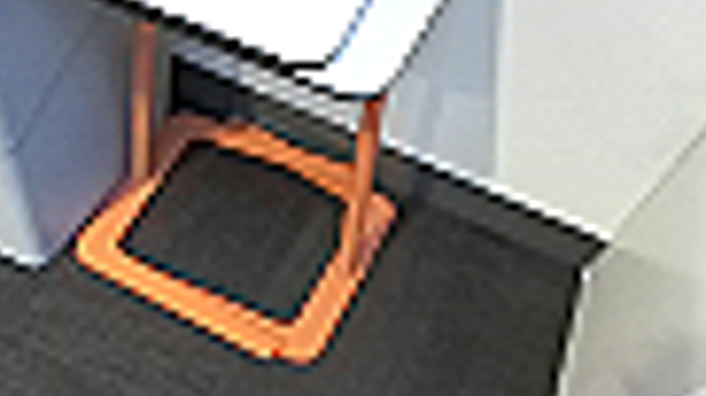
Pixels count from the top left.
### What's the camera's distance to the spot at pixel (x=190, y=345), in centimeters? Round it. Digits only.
118

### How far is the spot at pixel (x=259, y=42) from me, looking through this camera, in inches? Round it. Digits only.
27

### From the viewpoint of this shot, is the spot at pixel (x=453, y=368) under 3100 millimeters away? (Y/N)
Y

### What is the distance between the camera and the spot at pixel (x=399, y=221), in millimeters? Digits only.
1454

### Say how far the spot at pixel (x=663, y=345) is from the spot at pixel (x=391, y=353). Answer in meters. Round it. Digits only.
0.47

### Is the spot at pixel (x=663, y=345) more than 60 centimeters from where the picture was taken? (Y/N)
Y

